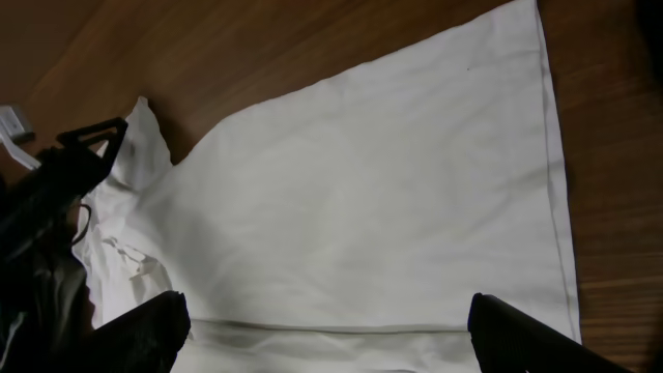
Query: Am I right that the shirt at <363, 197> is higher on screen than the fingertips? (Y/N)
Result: Y
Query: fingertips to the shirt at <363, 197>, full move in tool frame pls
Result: right 3.1 cm, down 6.8 cm and forward 20.8 cm
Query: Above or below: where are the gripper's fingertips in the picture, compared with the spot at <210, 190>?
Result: below
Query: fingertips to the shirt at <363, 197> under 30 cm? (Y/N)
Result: Y
